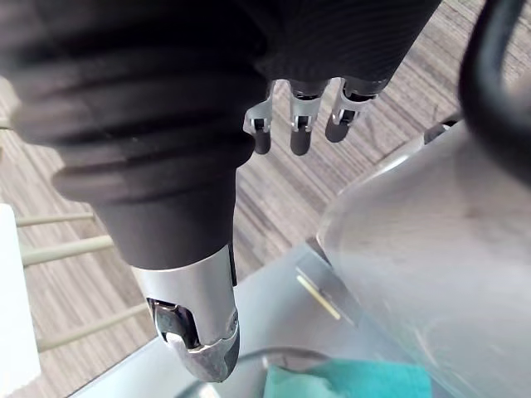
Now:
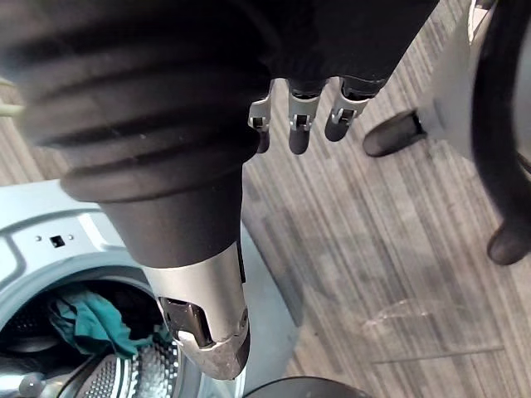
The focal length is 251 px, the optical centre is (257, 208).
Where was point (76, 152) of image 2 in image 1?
on the gripper
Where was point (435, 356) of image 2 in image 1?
out of view
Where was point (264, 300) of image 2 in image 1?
out of view
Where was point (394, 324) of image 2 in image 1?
out of view
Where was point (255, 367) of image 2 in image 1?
out of view
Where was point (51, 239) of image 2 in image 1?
out of view
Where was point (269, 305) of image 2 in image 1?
out of view
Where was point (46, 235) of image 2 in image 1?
out of view
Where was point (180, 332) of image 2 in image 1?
on the gripper
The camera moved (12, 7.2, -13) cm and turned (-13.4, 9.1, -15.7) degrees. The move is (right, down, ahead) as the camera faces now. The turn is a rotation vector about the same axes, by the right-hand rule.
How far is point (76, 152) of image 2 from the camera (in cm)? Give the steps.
Match in image 1: it moves with the camera, so can't triangulate
Estimated depth ≈ 4.8 cm
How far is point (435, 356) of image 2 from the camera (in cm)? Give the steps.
Match in image 1: out of view, so can't triangulate
Estimated depth ≈ 60.0 cm
